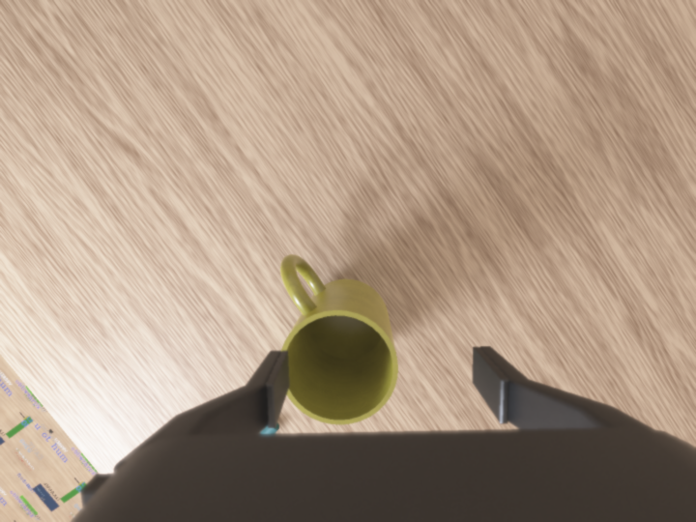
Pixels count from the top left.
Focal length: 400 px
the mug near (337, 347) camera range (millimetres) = 332
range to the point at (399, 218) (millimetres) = 320
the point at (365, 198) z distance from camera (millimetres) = 319
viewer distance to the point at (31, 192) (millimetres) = 331
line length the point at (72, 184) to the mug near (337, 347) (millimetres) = 256
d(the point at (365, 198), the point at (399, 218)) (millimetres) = 32
